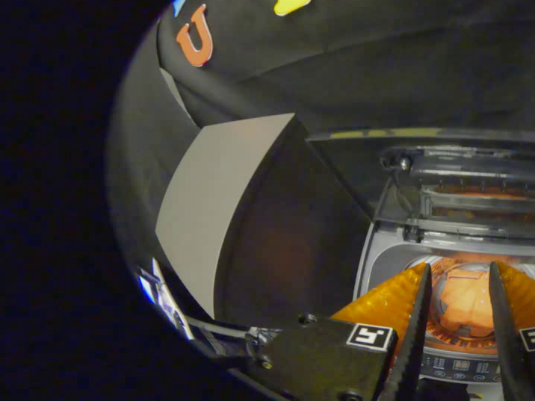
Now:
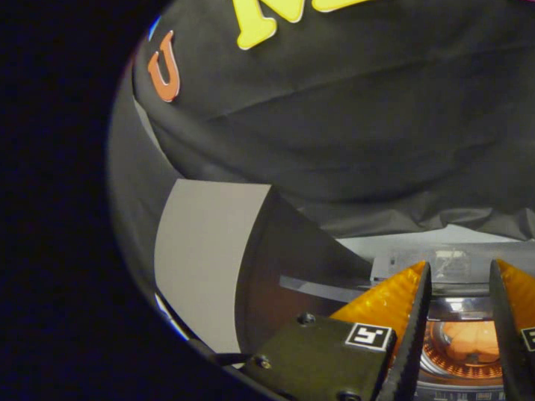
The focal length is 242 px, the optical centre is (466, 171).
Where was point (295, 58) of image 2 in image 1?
[326, 23]
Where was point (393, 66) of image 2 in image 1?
[416, 32]
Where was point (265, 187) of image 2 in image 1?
[285, 119]
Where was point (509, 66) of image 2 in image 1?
[526, 37]
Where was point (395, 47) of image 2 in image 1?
[419, 14]
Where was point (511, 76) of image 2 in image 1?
[527, 46]
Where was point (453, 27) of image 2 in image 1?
out of view
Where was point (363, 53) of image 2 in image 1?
[389, 19]
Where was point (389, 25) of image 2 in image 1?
out of view
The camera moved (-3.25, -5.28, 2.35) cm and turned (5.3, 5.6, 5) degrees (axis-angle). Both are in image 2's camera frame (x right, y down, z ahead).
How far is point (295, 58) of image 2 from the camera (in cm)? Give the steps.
Match in image 1: (326, 23)
Lens distortion: too large to triangulate
Depth by eye ≈ 32.4 cm
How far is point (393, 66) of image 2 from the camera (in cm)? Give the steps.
Match in image 1: (416, 32)
Lens distortion: too large to triangulate
Depth by eye ≈ 40.9 cm
